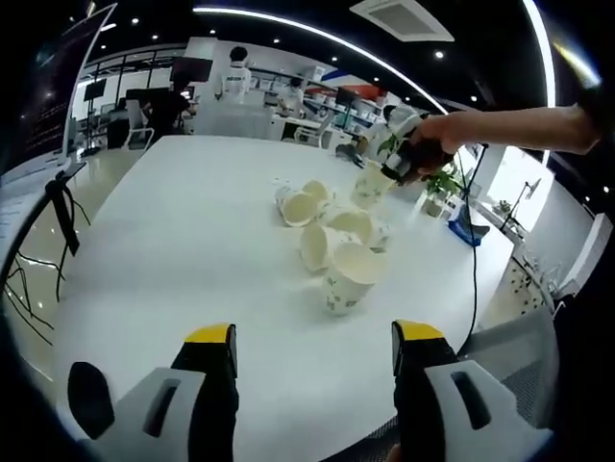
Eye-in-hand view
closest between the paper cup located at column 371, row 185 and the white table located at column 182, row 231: The white table.
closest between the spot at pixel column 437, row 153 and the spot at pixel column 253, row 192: The spot at pixel column 437, row 153.
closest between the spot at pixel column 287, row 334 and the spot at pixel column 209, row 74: The spot at pixel column 287, row 334.
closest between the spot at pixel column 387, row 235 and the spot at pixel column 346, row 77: The spot at pixel column 387, row 235.
